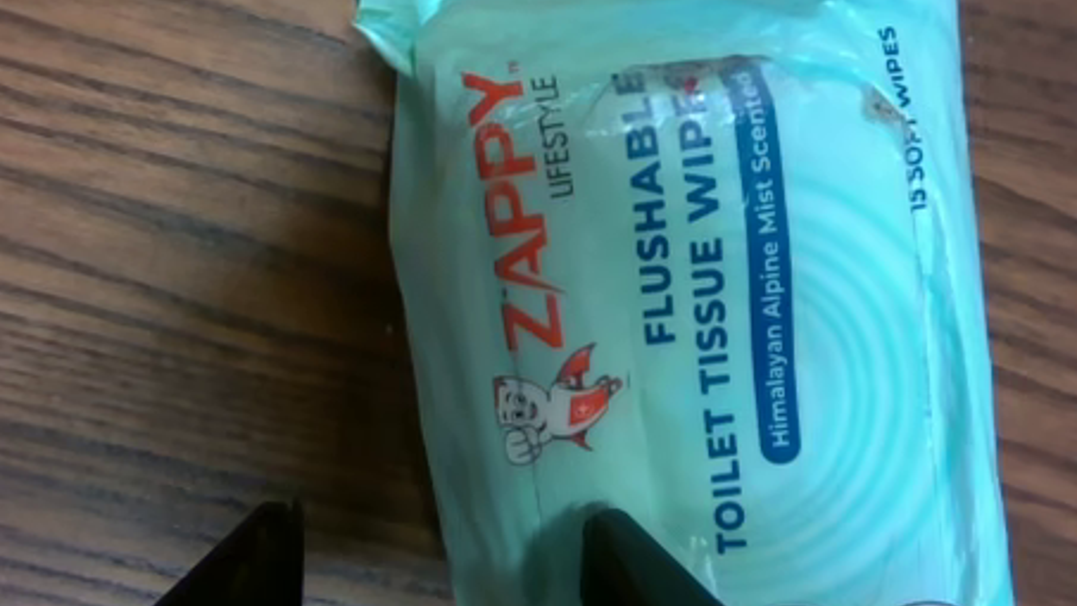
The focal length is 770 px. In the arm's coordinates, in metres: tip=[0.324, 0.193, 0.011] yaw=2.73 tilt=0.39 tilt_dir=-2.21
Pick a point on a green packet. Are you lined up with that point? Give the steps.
Green packet: pixel (685, 243)
Where the gripper would land: (445, 534)
Offset right in the picture: about 0.026 m
Offset up in the picture: about 0.038 m
Picture right, in the arm's axes = (cos(yaw), sin(yaw)) = (cos(2.73), sin(2.73)) = (-0.916, 0.400)
Picture up, in the arm's axes = (-sin(yaw), cos(yaw)) = (-0.400, -0.916)
Move = offset right * picture right + offset up * picture up = 0.026 * (-0.916, 0.400) + 0.038 * (-0.400, -0.916) = (-0.039, -0.024) m
Target = tip + move = (0.324, 0.193) + (-0.039, -0.024) = (0.285, 0.169) m
Distance to move = sqrt((-0.039)^2 + (-0.024)^2) = 0.046 m
Lined up (within 0.02 m)? 0.046 >= 0.02, so no
